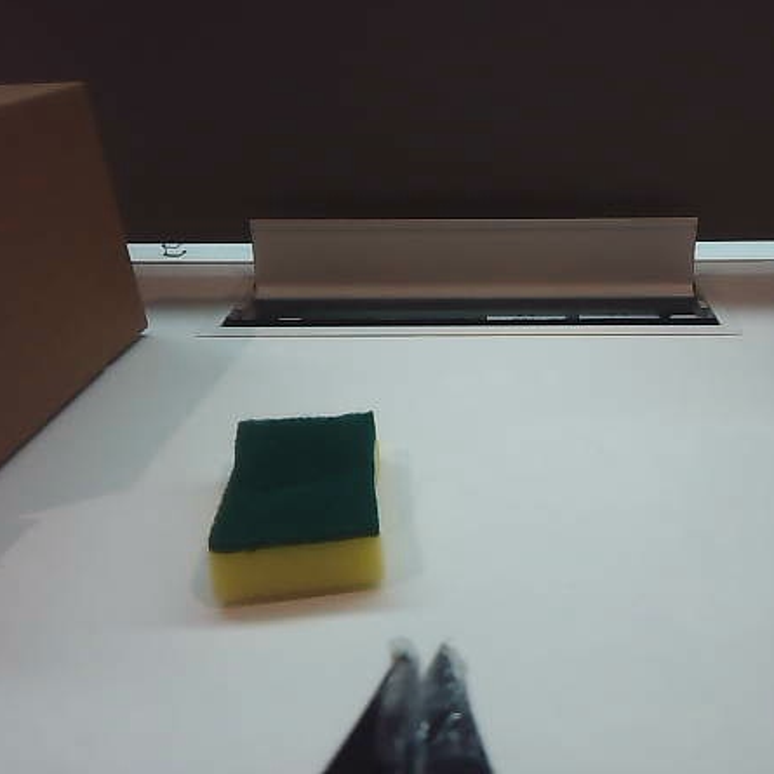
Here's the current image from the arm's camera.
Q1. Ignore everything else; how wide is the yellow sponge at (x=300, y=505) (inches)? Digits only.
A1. 2.7

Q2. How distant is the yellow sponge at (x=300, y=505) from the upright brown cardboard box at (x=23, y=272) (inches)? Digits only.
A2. 9.0

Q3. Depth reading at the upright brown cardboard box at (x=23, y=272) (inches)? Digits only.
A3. 17.3

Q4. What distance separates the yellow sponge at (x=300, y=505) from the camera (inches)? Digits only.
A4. 13.6

